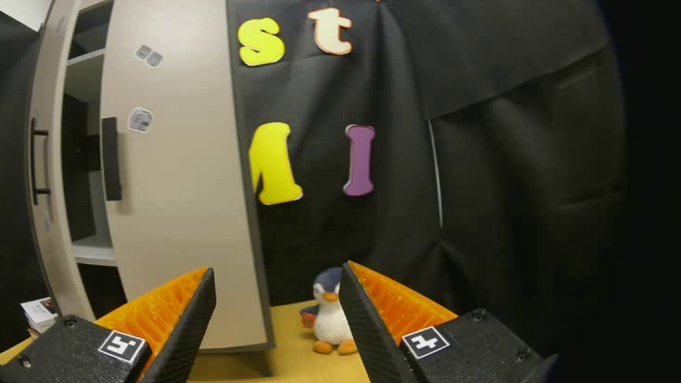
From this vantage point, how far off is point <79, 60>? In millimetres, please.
Roughly 304 millimetres from the viewpoint.
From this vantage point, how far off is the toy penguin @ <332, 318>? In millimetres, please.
Roughly 555 millimetres from the viewpoint.
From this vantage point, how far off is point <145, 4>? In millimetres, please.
Roughly 318 millimetres from the viewpoint.
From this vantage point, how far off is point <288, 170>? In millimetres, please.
Roughly 951 millimetres from the viewpoint.
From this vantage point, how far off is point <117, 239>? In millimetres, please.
Roughly 342 millimetres from the viewpoint.
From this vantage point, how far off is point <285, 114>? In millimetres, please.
Roughly 934 millimetres from the viewpoint.
